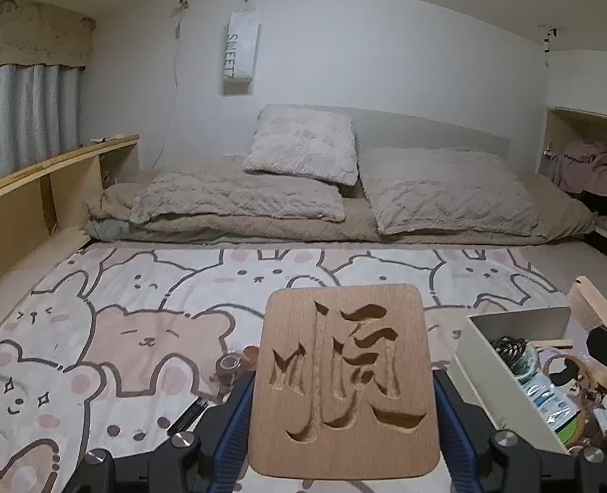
In this image, the depth of the spot at <302, 371> is roughly 10.2 centimeters.
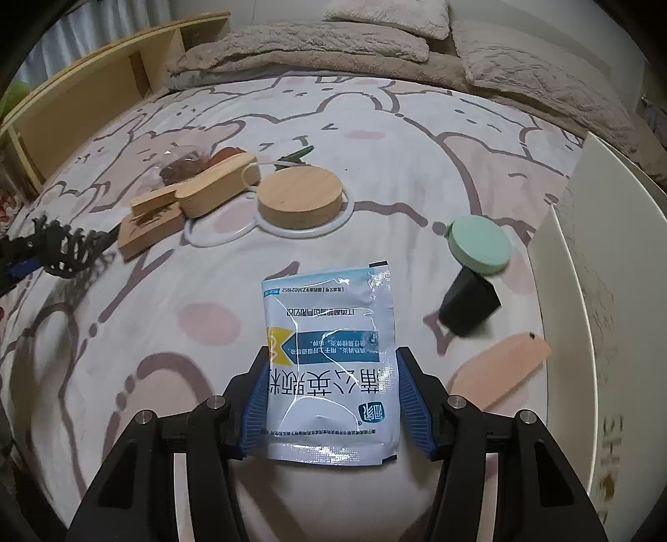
In this image, the depth of the spot at <339, 478> is roughly 9.6 centimeters.
